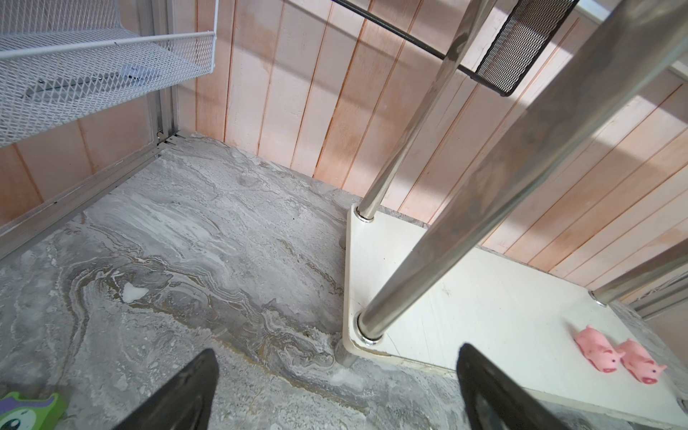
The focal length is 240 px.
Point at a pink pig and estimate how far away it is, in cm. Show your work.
Position in the image: (598, 351)
Edge pixels: (589, 360), (607, 339)
Apparent size = sqrt((607 - 589)**2 + (360 - 339)**2) = 28 px
True size ~ 3.2 cm
Depth = focal length * true size / apparent size = 240 * 3.2 / 28 = 27.4 cm
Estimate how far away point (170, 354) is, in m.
0.21
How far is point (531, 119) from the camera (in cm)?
11.0
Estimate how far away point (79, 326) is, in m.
0.20
